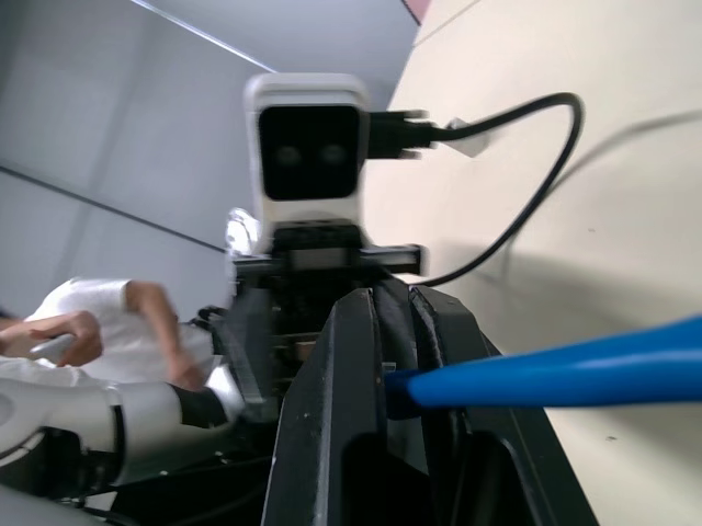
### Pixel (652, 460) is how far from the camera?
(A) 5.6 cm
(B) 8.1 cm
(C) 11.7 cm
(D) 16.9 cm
(D) 16.9 cm

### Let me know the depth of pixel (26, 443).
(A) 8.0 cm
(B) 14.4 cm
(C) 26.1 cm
(C) 26.1 cm

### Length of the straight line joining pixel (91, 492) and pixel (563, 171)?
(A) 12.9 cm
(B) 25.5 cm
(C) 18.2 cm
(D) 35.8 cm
(D) 35.8 cm

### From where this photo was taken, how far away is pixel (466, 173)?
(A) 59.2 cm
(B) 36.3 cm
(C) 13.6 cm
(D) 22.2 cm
(B) 36.3 cm

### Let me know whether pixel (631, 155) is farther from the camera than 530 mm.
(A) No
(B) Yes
(A) No

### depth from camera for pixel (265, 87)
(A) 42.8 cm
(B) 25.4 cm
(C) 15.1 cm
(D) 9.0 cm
(C) 15.1 cm

